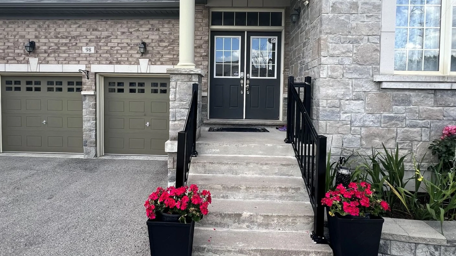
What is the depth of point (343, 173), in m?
2.65
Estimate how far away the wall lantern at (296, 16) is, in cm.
445.7
